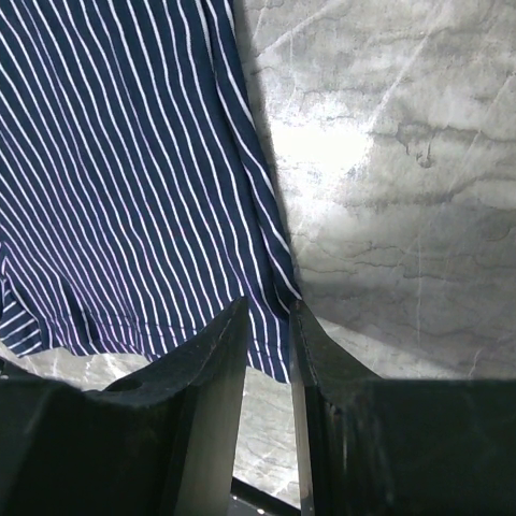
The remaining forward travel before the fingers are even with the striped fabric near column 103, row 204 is 0.047 m.
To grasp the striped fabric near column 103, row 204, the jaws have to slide left.
